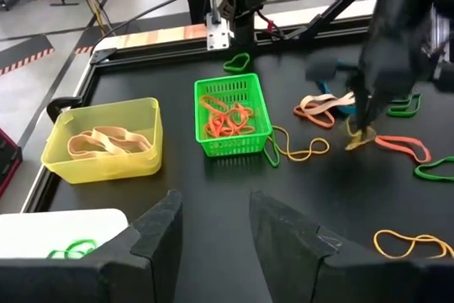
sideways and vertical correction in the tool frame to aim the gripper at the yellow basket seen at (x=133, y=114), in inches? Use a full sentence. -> The sideways and vertical offset from the gripper's axis to the yellow basket seen at (x=133, y=114) is 4.7 in to the left and 1.8 in down.
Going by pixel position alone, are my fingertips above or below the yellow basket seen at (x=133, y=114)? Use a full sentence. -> In the frame, the fingertips are below the yellow basket seen at (x=133, y=114).
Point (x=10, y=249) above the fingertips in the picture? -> No.
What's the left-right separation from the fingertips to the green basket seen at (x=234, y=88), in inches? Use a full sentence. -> Seen from the wrist camera, the green basket seen at (x=234, y=88) is offset from the fingertips by 2.6 in to the right.
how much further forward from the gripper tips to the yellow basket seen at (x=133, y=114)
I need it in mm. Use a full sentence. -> The forward offset of the yellow basket seen at (x=133, y=114) from the gripper's fingertips along the tool axis is 392 mm.
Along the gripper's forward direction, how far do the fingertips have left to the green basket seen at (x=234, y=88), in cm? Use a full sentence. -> Depth-wise, along the approach, the green basket seen at (x=234, y=88) lies in front of the fingers by 42.2 cm.
